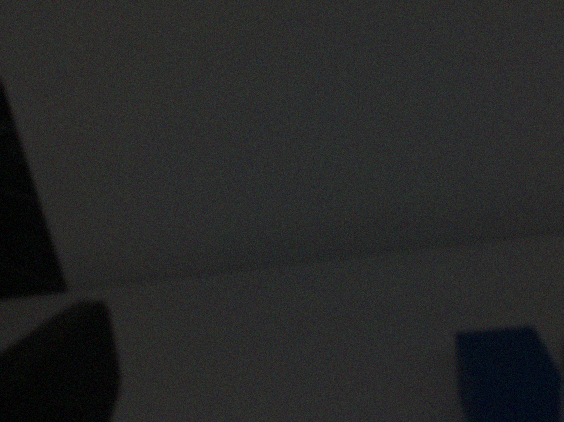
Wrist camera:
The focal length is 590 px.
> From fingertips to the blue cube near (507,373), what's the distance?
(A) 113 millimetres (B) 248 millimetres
B
